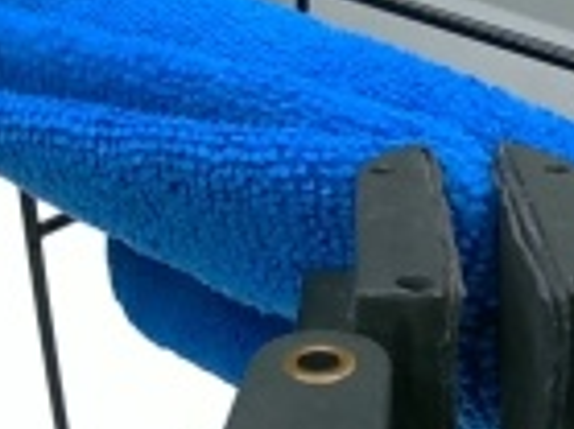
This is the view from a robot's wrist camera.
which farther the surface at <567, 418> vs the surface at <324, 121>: the surface at <324, 121>
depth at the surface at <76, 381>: 47.9 cm
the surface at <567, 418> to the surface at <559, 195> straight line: 2.5 cm
